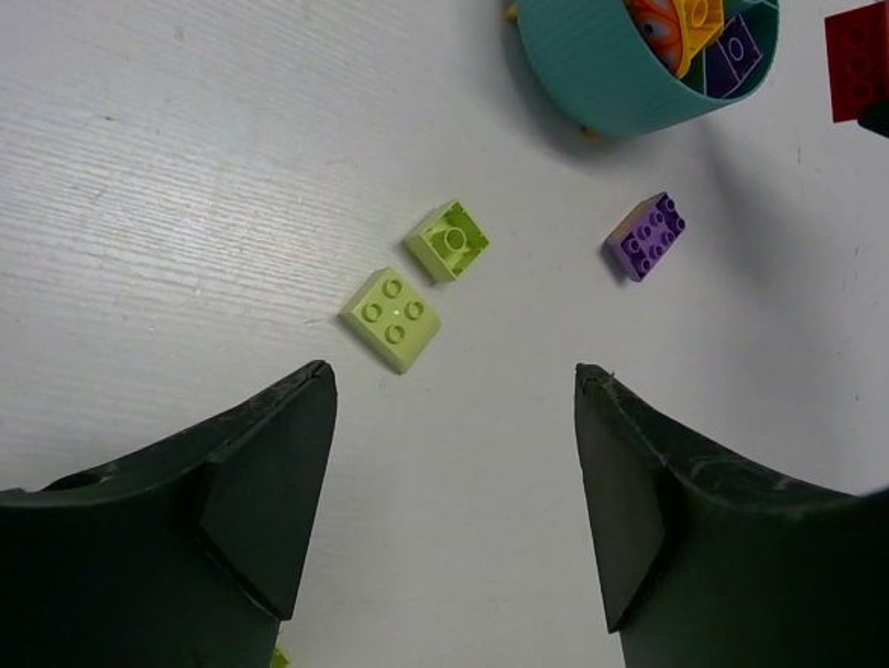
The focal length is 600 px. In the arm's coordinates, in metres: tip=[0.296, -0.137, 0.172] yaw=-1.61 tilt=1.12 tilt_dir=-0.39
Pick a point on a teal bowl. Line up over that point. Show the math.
Teal bowl: pixel (587, 53)
Where the gripper would land: (271, 379)
Error right in the image ≈ 0.136 m
Error up in the image ≈ 0.171 m
Image right, in the arm's axes = (cos(yaw), sin(yaw)) = (cos(-1.61), sin(-1.61)) = (-0.039, -0.999)
Image up, in the arm's axes = (-sin(yaw), cos(yaw)) = (0.999, -0.039)
Move = error right × image right + error up × image up = 0.136 × (-0.039, -0.999) + 0.171 × (0.999, -0.039) = (0.166, -0.143) m
New position = tip + move = (0.296, -0.137) + (0.166, -0.143) = (0.462, -0.280) m
Length of the move = √(0.166² + (-0.143)²) = 0.219 m
Lined up already (within 0.02 m)? 0.219 ≥ 0.02, so no
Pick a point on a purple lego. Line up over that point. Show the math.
Purple lego: pixel (645, 234)
Where the gripper would land: (271, 379)
Error right in the image ≈ 0.229 m
Error up in the image ≈ 0.095 m
Image right, in the arm's axes = (cos(yaw), sin(yaw)) = (cos(-1.61), sin(-1.61)) = (-0.039, -0.999)
Image up, in the arm's axes = (-sin(yaw), cos(yaw)) = (0.999, -0.039)
Move = error right × image right + error up × image up = 0.229 × (-0.039, -0.999) + 0.095 × (0.999, -0.039) = (0.086, -0.232) m
New position = tip + move = (0.296, -0.137) + (0.086, -0.232) = (0.382, -0.369) m
Length of the move = √(0.086² + (-0.232)²) = 0.247 m
Lined up already (within 0.02 m)? 0.247 ≥ 0.02, so no
